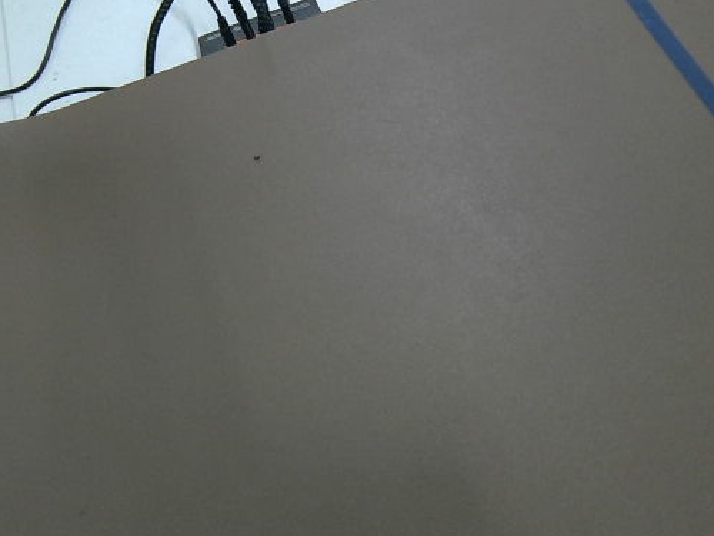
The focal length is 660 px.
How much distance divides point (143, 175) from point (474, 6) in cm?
19.8

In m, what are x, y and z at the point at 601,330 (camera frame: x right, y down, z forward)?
(0.100, 0.026, 0.270)

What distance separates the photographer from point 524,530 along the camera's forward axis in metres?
0.244

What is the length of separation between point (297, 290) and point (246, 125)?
10.0 centimetres

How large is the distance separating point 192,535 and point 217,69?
23.6 cm

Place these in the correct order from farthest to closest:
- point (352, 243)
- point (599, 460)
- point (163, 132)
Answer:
point (163, 132) > point (352, 243) > point (599, 460)

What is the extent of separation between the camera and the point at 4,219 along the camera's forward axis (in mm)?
338

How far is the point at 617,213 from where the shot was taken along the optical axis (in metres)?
0.291

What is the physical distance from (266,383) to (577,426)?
127mm

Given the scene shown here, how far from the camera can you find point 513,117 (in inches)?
12.61

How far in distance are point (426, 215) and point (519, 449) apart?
110 mm

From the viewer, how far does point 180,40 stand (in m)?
0.520

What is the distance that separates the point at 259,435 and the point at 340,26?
223 mm

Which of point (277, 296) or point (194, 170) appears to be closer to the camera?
point (277, 296)

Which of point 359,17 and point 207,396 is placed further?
point 359,17

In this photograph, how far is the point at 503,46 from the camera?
340 mm

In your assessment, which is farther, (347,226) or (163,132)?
(163,132)

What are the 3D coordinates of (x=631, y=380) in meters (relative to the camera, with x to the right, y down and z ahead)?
(0.108, 0.044, 0.260)

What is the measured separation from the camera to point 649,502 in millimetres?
242

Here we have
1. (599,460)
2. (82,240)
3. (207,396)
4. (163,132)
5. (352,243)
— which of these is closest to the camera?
(599,460)

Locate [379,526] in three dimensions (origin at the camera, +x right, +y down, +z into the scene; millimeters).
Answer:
(8, 97, 251)

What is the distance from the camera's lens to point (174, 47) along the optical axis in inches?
20.38

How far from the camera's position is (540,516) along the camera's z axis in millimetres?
245
